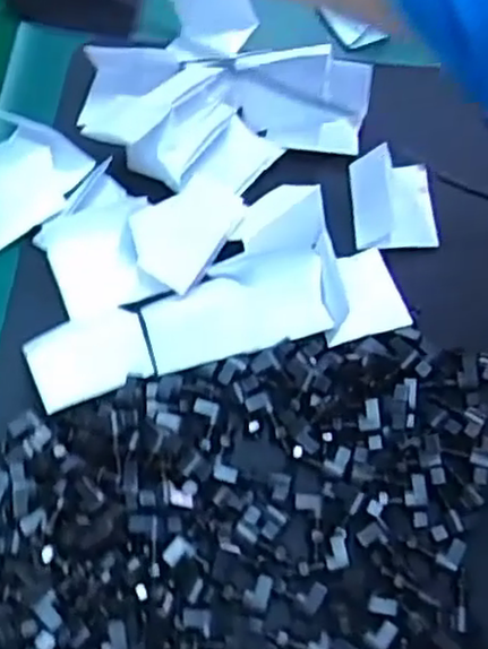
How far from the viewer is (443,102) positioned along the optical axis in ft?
1.712

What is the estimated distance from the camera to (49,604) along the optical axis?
34.8 cm

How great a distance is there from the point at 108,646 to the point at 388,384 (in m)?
0.193

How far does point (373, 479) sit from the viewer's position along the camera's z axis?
1.337 feet

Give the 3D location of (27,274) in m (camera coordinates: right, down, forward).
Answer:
(-0.124, -0.029, 0.459)

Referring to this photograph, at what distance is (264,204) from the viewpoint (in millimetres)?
470

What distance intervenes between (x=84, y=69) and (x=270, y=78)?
0.122 metres

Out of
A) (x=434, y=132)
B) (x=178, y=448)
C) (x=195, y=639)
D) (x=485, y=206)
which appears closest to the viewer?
(x=195, y=639)

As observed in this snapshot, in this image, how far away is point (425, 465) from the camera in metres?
0.413

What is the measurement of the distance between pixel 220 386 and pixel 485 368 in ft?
0.472

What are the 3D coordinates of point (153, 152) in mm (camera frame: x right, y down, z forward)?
(-53, -101, 471)

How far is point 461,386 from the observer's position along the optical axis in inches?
17.23

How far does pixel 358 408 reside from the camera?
423 mm

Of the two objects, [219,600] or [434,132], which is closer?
[219,600]

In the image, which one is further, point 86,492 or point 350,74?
point 350,74

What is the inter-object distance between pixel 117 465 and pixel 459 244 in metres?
0.237

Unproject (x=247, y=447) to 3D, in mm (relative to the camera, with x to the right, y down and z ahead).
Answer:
(2, 65, 422)

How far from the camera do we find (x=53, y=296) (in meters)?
0.456

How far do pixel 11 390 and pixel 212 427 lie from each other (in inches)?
4.18

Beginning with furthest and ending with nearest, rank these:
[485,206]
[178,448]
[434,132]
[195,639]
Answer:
[434,132] > [485,206] > [178,448] > [195,639]

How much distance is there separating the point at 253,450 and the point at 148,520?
0.227ft

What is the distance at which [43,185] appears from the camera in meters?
0.482

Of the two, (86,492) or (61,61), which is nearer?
(86,492)
